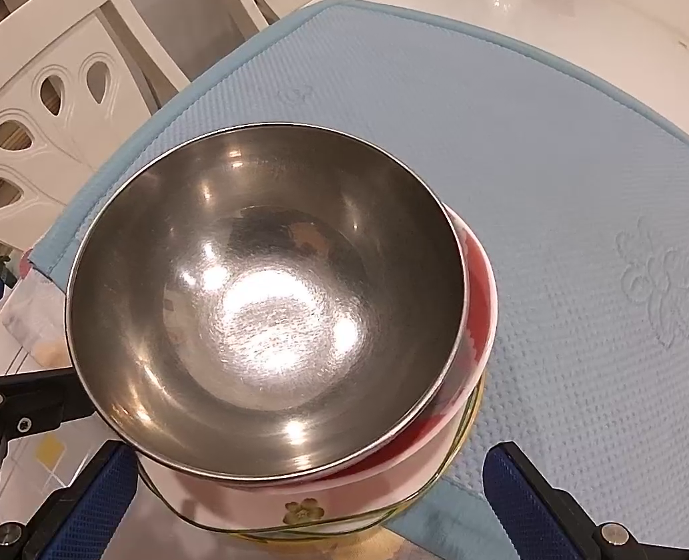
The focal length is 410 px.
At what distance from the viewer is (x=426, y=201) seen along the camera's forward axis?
0.118 metres

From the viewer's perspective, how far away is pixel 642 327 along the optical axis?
208 mm

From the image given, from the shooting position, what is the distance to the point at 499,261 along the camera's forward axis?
9.10 inches

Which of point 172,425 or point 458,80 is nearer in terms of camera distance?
point 172,425

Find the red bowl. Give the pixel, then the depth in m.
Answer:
(479, 282), 0.119 m

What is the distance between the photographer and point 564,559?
60 mm

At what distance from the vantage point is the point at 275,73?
0.331 m

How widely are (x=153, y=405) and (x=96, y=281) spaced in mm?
39

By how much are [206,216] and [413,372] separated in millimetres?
81

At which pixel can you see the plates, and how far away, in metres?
[302,512], 0.129 metres

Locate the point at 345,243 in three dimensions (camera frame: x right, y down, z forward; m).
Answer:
(0.000, -0.012, 0.135)

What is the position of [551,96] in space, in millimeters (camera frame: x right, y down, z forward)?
(196, -174, 321)

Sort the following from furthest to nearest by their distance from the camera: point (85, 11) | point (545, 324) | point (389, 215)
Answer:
point (85, 11)
point (545, 324)
point (389, 215)

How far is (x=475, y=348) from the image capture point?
0.366 feet

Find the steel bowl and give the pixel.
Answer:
(262, 309)

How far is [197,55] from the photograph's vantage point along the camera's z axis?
88.4 cm

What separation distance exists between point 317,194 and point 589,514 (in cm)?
20.1

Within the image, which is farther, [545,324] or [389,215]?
[545,324]

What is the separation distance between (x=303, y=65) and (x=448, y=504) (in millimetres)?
353

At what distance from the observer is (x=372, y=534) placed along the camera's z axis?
0.526ft
